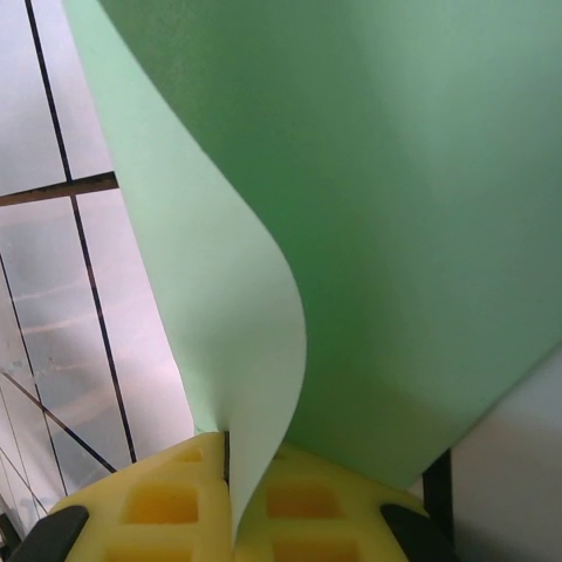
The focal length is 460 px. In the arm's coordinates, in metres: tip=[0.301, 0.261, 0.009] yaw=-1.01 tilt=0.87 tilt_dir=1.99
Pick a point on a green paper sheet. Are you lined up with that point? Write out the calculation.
Green paper sheet: at (409, 143)
Where the gripper would land if it went straight down: (242, 451)
Offset right in the picture ≈ 0.029 m
Offset up in the picture ≈ 0.061 m
Picture right, in the arm's axes = (cos(yaw), sin(yaw)) = (cos(-1.01), sin(-1.01)) = (0.532, -0.847)
Picture up, in the arm's axes = (-sin(yaw), cos(yaw)) = (0.847, 0.532)
Move = offset right · picture right + offset up · picture up = 0.029 · (0.532, -0.847) + 0.061 · (0.847, 0.532) = (0.067, 0.008) m
Target = tip + move = (0.301, 0.261) + (0.067, 0.008) = (0.368, 0.269) m
Length of the move = √(0.067² + 0.008²) = 0.067 m
Lined up (within 0.02 m)? 0.067 ≥ 0.02, so no
